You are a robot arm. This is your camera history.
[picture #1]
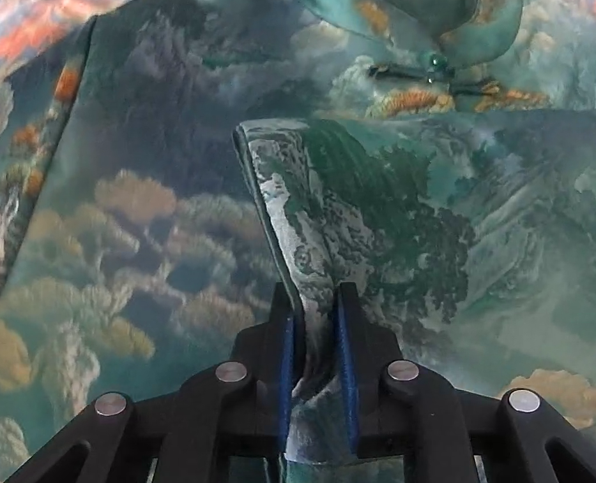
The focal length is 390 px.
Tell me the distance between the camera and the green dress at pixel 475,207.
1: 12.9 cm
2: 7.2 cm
1
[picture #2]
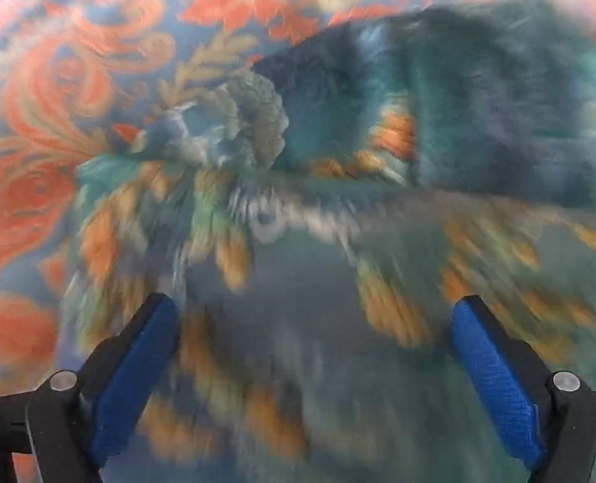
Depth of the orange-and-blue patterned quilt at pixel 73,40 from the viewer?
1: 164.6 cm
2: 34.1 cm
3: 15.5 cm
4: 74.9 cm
3
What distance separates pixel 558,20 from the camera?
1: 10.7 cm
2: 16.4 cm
2
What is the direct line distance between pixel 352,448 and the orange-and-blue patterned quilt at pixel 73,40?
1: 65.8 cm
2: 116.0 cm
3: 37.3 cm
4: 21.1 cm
4
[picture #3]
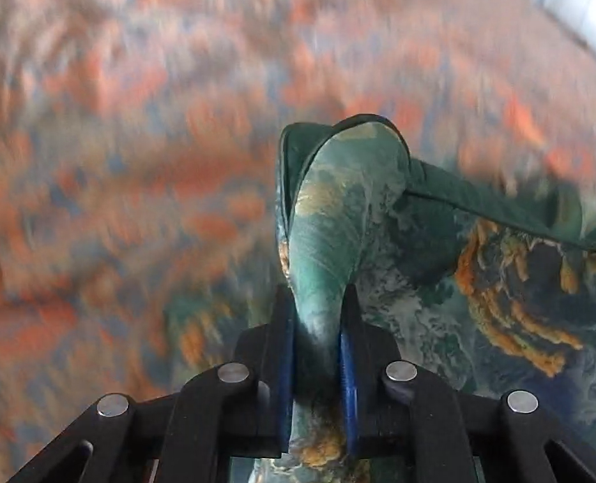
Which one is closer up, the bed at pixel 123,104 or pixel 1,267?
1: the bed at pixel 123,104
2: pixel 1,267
2
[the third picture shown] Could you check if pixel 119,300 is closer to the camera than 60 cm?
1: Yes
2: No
1
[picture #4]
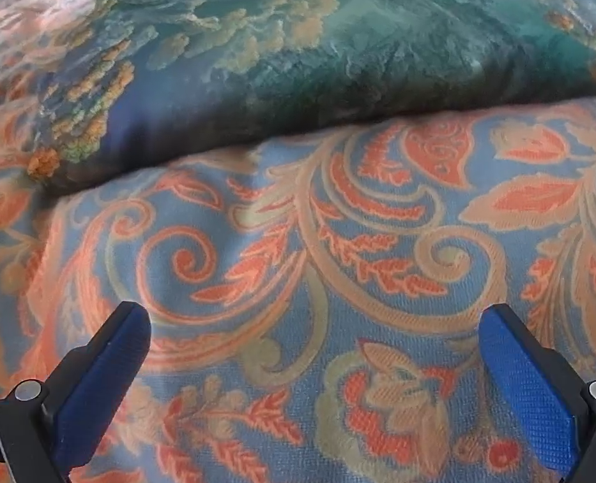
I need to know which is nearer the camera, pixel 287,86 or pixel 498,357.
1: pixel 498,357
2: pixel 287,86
1
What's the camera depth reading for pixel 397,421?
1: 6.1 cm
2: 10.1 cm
2
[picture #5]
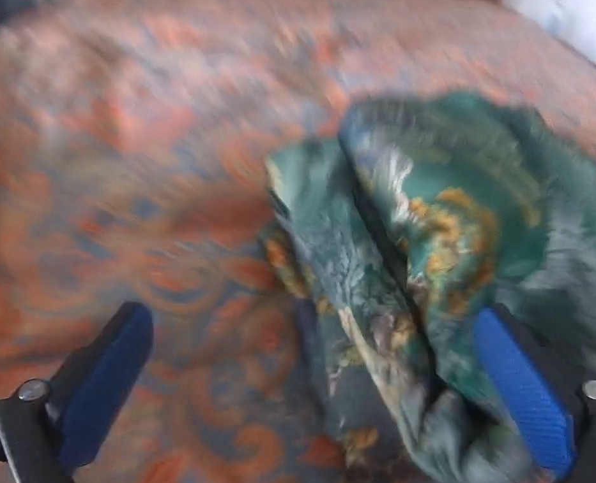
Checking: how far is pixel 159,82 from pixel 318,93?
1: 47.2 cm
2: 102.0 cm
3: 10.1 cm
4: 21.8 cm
4
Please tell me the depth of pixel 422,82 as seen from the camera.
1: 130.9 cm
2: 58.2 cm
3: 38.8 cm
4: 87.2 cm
2
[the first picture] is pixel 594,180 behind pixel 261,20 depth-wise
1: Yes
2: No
2
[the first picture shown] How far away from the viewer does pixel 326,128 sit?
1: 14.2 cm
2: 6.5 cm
1
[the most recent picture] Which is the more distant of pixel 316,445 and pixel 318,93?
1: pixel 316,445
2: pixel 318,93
2
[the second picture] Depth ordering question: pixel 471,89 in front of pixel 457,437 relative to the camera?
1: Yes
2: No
2
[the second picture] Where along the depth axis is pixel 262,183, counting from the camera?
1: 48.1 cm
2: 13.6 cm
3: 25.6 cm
2
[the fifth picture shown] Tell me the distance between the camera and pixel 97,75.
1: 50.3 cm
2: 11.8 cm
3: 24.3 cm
1
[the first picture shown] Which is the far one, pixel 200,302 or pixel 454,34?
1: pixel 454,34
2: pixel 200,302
1
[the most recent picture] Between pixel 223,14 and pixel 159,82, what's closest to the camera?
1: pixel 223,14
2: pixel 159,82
2
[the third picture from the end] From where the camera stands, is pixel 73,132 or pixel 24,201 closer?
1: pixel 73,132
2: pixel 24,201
2
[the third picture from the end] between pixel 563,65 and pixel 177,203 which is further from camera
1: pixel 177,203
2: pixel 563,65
2
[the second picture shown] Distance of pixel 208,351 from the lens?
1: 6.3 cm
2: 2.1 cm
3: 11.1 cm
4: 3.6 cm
3
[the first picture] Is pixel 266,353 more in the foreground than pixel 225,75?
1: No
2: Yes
2
